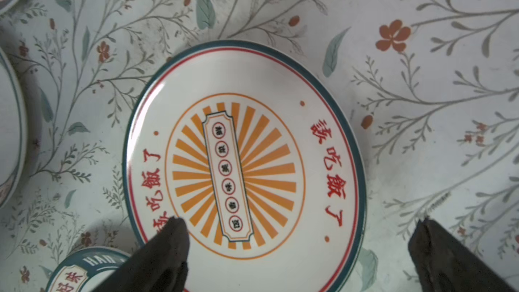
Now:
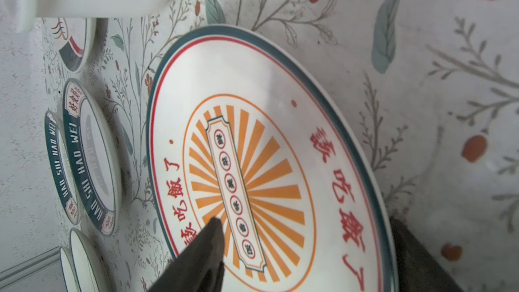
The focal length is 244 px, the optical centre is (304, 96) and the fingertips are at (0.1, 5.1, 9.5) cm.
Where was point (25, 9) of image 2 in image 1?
out of view
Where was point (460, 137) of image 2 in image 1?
[361, 116]
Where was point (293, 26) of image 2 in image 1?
[274, 36]
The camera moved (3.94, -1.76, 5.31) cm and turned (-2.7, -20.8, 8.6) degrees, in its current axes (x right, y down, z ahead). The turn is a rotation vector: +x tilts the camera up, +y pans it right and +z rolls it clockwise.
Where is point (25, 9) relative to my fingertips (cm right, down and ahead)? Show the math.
Same point in image 1: out of view, so can't triangulate
Estimated depth ≈ 10.5 cm
Right of the camera ≈ -12.1 cm
Down from the camera ≈ -3.5 cm
Offset = (right, down, depth) − fingertips = (-12.1, -3.5, 10.5) − (0.1, 5.1, 9.5) = (-12.2, -8.6, 1.0) cm
Is that point where the fingertips would close? no
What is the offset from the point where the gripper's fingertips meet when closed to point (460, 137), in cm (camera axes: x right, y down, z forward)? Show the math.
Same point in image 1: (361, 116)
Lens distortion: small
Without the rotation = (361, 116) rotated by (2.7, 20.8, -8.6) degrees = (470, 89)
Disparity in y = 89 − 137 = -48 px
Pixels from centre = 89 − 96 = -7 px
Depth = (focal length × move down − pixels from centre × move ahead) / disparity = (244 × (-1.76) − (-7) × 5.31) / (-48) = (-429.44 − (-37.17)) / (-48) = -392.27 / (-48) = 8.2 cm
Right of the camera = (x − centre x) × depth / focal length = (460 − 304) × 8.2 / 244 = 5.2 cm
Down from the camera = (y − centre y) × depth / focal length = (137 − 96) × 8.2 / 244 = 1.4 cm
Offset = (right, down, depth) − fingertips = (5.2, 1.4, 8.2) − (0.1, 5.1, 9.5) = (5.1, -3.7, -1.3) cm
Is that point where the fingertips would close? no
